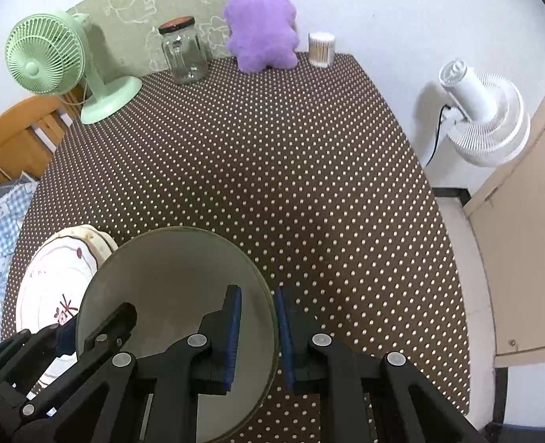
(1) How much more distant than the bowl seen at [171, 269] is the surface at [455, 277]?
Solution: 3.2 inches
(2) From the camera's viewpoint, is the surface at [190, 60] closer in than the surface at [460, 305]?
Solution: no
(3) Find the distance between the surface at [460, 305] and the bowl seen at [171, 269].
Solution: 11.6 inches
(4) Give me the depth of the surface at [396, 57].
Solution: 18.7 inches
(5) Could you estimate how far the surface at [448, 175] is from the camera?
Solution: 37.1 inches
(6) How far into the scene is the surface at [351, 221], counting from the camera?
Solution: 10.3 inches
